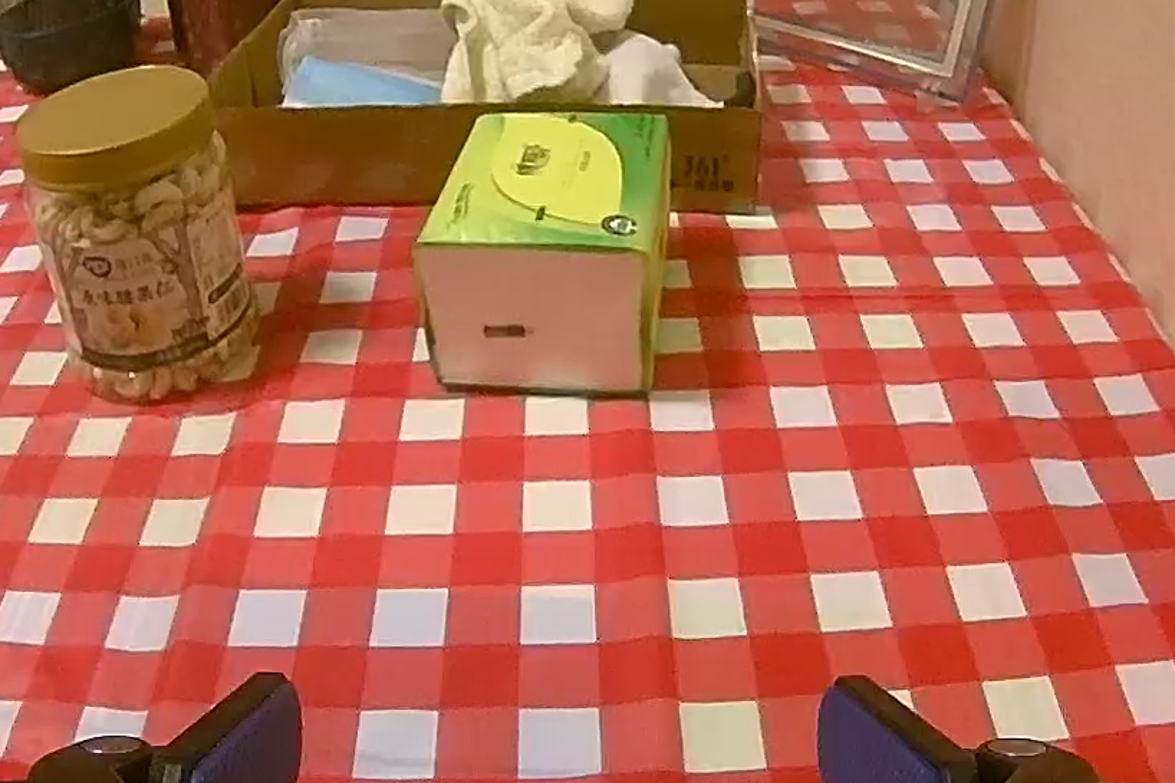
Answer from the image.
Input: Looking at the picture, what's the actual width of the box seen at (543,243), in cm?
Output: Something like 10.1 centimeters.
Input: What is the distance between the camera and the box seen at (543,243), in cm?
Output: Somewhere near 42.3 centimeters.
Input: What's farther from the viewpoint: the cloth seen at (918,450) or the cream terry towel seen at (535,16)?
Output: Probably the cream terry towel.
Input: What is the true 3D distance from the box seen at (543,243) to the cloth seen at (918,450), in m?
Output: About 0.181 meters apart.
